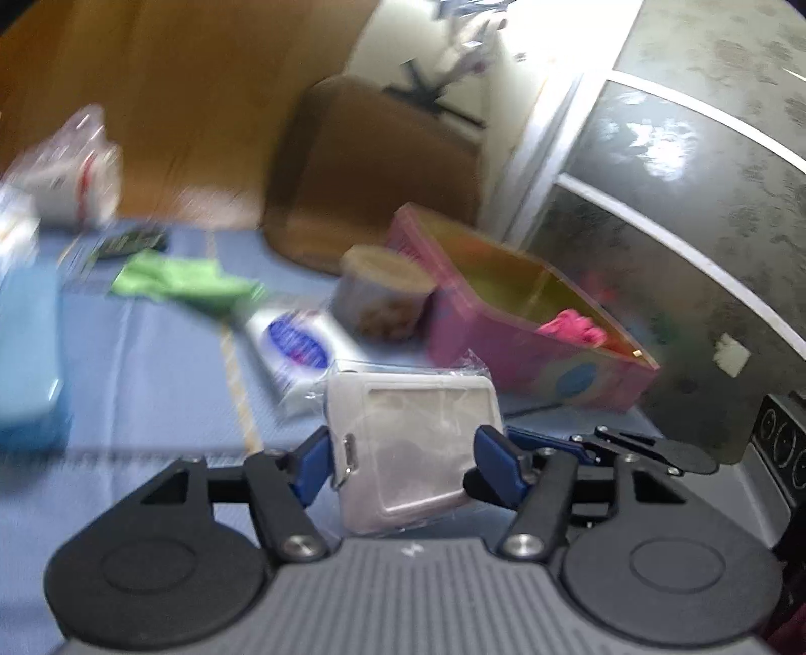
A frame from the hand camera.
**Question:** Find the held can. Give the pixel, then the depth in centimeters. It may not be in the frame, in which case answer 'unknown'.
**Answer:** unknown

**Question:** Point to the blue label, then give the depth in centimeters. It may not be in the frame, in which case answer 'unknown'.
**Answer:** x=297, y=347, 23 cm

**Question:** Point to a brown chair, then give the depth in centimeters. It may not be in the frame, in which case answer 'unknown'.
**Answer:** x=377, y=166, 50 cm

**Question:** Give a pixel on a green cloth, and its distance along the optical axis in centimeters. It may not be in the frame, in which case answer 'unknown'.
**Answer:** x=176, y=281, 24 cm

